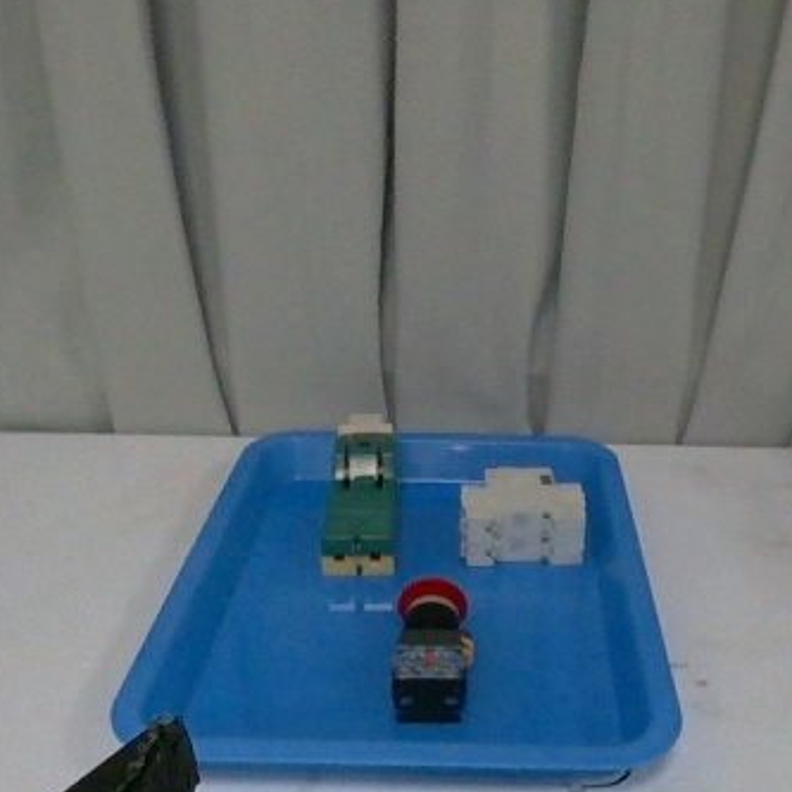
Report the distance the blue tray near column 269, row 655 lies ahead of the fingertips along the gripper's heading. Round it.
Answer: Roughly 0.34 m.
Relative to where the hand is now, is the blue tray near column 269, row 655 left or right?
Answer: Left.
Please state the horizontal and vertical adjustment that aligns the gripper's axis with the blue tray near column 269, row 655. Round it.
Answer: 0.12 m to the left; 0.25 m down.
